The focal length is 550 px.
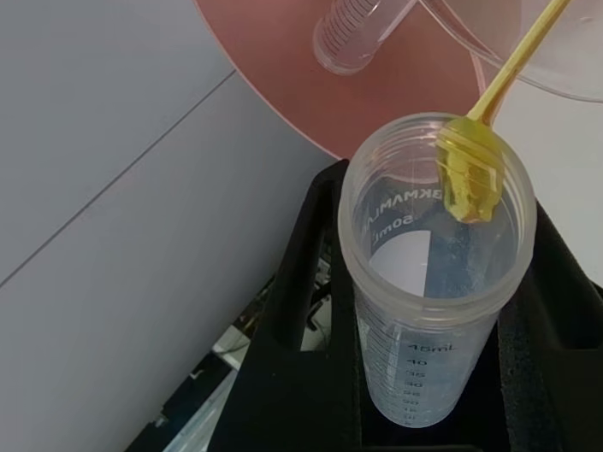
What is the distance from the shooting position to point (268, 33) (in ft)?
0.89

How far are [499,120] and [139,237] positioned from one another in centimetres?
29.6

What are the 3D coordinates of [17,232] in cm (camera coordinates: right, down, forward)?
(-16.9, 0.3, 35.6)

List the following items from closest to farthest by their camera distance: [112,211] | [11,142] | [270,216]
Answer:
1. [11,142]
2. [112,211]
3. [270,216]

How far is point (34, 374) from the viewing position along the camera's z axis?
0.45 meters

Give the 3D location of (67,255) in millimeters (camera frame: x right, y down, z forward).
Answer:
(-159, 20, 405)

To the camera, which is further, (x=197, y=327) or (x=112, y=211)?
(x=197, y=327)

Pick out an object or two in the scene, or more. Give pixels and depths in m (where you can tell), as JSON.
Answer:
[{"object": "emptied graduated tube", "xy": [362, 11], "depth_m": 0.221}, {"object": "thin yellow stream", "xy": [559, 11]}]

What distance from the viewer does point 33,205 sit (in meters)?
0.35

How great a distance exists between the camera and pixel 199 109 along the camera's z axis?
1.401 feet

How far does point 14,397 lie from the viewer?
0.44 m

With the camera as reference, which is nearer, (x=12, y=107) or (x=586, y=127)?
(x=586, y=127)

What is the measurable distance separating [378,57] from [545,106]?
88 millimetres

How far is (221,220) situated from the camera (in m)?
0.55

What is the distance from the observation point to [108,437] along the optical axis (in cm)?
60.6

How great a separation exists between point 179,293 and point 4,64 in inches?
12.55

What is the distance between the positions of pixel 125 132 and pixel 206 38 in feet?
0.28

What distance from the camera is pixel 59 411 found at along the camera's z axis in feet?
1.65
